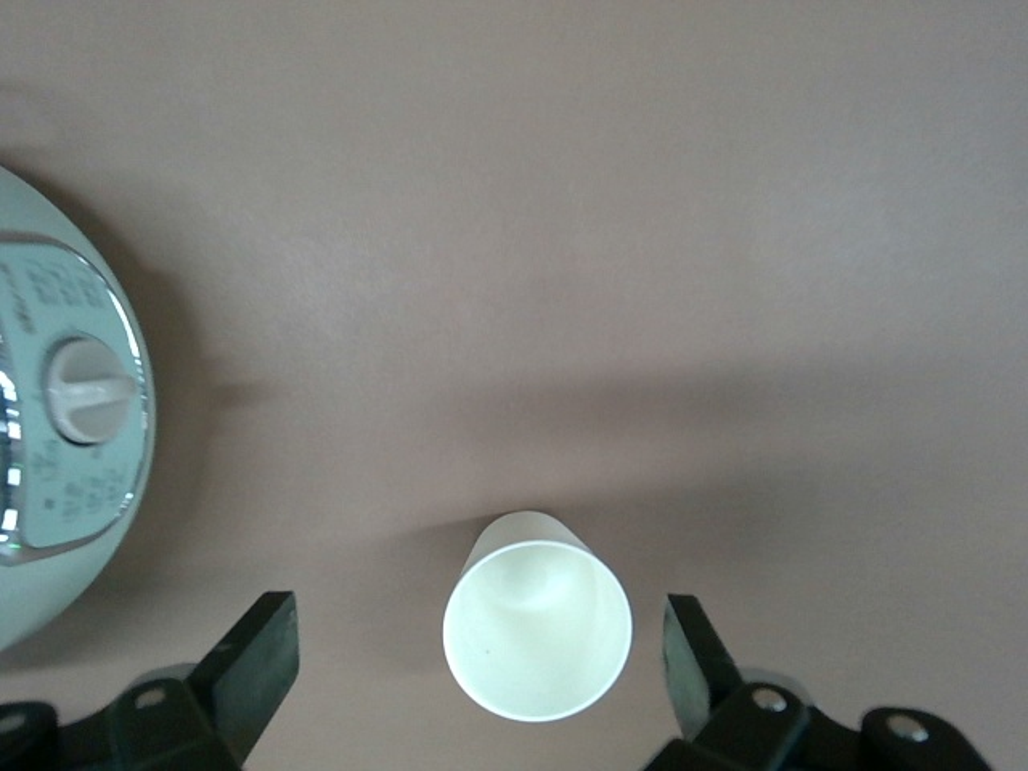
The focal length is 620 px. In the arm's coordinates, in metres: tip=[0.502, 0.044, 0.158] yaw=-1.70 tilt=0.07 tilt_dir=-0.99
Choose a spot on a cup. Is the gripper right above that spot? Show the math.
Cup: at (537, 622)
Going straight down, the gripper lands at: (484, 497)
Offset right in the picture: about 0.026 m
Offset up in the picture: about -0.063 m
Picture right, in the arm's axes = (cos(yaw), sin(yaw)) = (cos(-1.70), sin(-1.70)) = (-0.129, -0.992)
Picture up, in the arm's axes = (-sin(yaw), cos(yaw)) = (0.992, -0.129)
Move = offset right * picture right + offset up * picture up = 0.026 * (-0.129, -0.992) + (-0.063) * (0.992, -0.129) = (-0.066, -0.018) m
Goal = tip + move = (0.502, 0.044) + (-0.066, -0.018) = (0.436, 0.026) m
Distance to move = sqrt((-0.066)^2 + (-0.018)^2) = 0.068 m
Lined up (within 0.02 m)? 0.068 >= 0.02, so no
